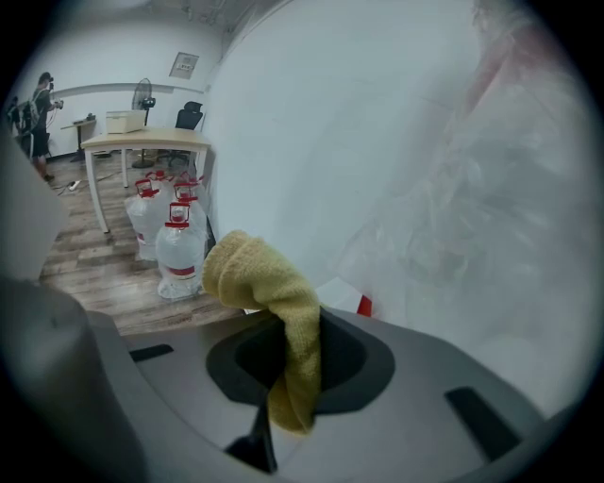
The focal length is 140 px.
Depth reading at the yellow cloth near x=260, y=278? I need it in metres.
~0.081 m
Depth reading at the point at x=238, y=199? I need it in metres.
~0.625 m
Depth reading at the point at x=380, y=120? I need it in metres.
~0.189 m
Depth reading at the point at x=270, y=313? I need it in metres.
~0.087 m
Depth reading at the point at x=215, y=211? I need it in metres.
~0.961 m
